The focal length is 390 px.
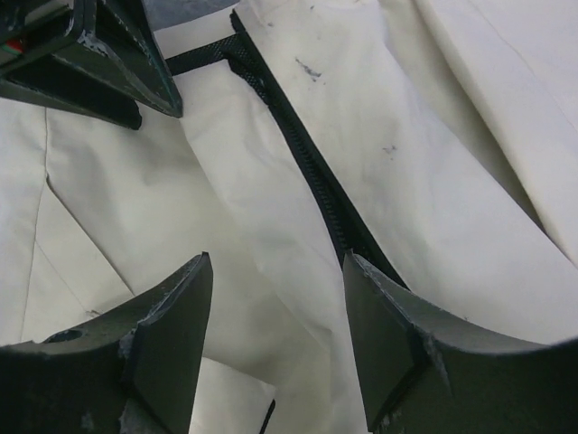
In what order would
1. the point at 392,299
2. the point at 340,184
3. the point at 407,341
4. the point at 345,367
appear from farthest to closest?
1. the point at 340,184
2. the point at 345,367
3. the point at 392,299
4. the point at 407,341

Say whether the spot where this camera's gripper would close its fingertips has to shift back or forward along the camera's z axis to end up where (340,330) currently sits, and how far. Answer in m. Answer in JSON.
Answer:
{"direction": "forward", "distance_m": 0.048}

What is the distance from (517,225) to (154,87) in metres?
0.194

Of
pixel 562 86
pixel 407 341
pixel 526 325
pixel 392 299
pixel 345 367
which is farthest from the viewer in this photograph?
pixel 562 86

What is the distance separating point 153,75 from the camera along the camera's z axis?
0.661 feet

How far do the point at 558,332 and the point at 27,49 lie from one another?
0.249 metres

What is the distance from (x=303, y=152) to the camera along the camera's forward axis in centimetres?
23.0

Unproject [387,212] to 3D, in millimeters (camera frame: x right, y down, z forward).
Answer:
(49, -2, 197)

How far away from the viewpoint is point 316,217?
0.709 feet

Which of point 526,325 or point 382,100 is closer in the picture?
point 526,325

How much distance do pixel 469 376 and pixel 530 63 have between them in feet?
0.849

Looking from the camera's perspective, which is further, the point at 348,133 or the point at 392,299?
the point at 348,133

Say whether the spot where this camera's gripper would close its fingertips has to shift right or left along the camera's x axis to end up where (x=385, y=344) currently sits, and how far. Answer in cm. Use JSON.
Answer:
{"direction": "right", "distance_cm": 2.7}

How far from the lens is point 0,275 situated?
0.213m

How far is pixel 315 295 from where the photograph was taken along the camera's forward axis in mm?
204

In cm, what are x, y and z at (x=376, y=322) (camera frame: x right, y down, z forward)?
(2.2, 2.7, 10.1)

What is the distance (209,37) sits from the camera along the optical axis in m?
0.291

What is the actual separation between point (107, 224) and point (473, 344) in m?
0.206

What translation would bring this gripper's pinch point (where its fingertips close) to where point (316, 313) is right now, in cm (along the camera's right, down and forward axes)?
(1.9, 3.2, 5.2)

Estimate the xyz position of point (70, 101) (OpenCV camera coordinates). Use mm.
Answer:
(-113, -59, 198)

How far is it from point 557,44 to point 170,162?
26.7cm

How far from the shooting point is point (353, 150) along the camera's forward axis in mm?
212

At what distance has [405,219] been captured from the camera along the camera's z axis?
0.191 meters

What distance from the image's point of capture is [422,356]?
68 millimetres

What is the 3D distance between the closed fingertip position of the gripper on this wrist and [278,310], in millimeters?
67

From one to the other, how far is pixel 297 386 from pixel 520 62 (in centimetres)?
23.1

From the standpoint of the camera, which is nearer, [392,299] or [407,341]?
[407,341]
